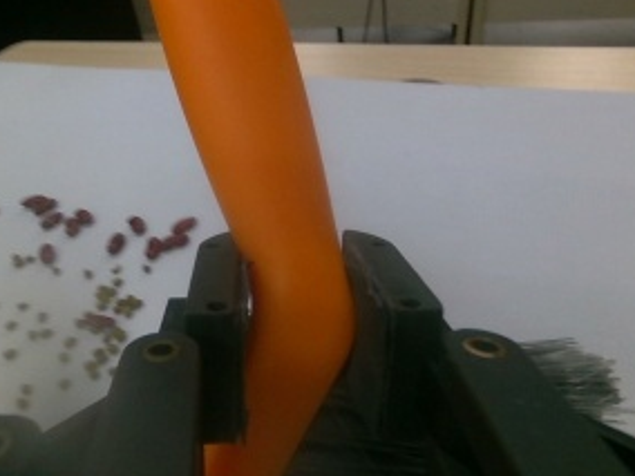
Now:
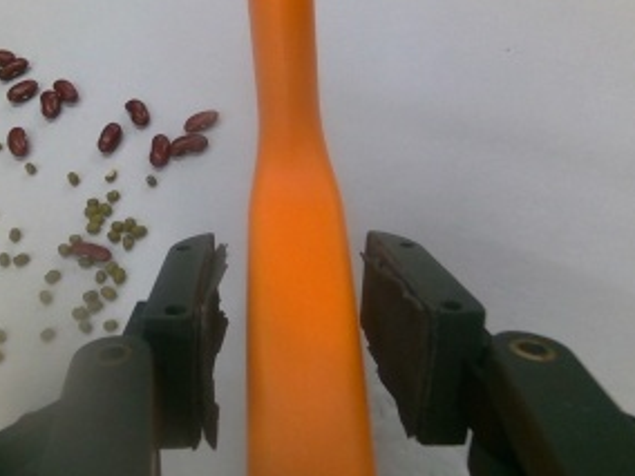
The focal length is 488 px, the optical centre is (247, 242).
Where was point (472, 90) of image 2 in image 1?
[383, 183]
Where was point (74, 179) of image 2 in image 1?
[88, 274]
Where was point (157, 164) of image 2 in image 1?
[151, 257]
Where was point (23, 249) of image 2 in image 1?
[47, 326]
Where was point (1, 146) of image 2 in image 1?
[34, 258]
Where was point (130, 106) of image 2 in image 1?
[131, 221]
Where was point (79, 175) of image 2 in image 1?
[92, 271]
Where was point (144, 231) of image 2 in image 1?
[141, 303]
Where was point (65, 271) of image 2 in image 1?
[79, 337]
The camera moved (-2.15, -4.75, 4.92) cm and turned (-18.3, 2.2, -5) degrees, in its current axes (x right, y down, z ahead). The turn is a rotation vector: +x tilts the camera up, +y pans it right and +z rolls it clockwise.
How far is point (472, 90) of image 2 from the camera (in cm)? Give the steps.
In image 1: (383, 183)
Lens distortion: small
Without the rotation = (383, 183) rotated by (18.3, -2.2, 5) degrees = (387, 27)
Disparity in x = 387 − 472 = -85 px
Pixels from centre = 387 − 247 = 140 px
Depth = (focal length × move right − pixels from centre × move ahead) / disparity = (488 × (-2.15) − 140 × 4.92) / (-85) = (-1049.2 − 688.8) / (-85) = -1738 / (-85) = 20.4 cm
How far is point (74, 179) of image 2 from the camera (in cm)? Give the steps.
In image 1: (88, 274)
Lens distortion: small
Without the rotation = (88, 274) rotated by (18.3, -2.2, 5) degrees = (65, 99)
Disparity in y = 99 − 179 = -80 px
Pixels from centre = 99 − 242 = -143 px
Depth = (focal length × move down − pixels from centre × move ahead) / disparity = (488 × (-4.75) − (-143) × 4.92) / (-80) = (-2318 − (-703.56)) / (-80) = -1614.44 / (-80) = 20.2 cm
